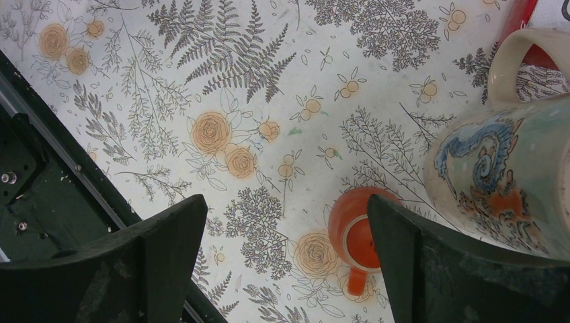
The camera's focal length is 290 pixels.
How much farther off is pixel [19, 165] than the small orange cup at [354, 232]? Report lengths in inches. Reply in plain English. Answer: Pixel [19, 165] sits deeper in the scene than the small orange cup at [354, 232], by 4.9 inches.
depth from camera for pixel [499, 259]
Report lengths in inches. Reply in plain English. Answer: The camera depth at pixel [499, 259] is 2.5 inches.
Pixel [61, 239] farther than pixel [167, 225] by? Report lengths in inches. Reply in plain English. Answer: The difference in camera distance, pixel [61, 239] minus pixel [167, 225], is 8.1 inches.
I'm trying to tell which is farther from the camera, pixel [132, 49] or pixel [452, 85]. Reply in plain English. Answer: Of pixel [132, 49] and pixel [452, 85], the one farther from the camera is pixel [132, 49].
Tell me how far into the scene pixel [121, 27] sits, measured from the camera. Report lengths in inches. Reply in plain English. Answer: The estimated depth of pixel [121, 27] from the camera is 11.6 inches.
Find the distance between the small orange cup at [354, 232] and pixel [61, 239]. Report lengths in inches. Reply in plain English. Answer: The estimated distance from pixel [61, 239] to the small orange cup at [354, 232] is 12.3 inches.
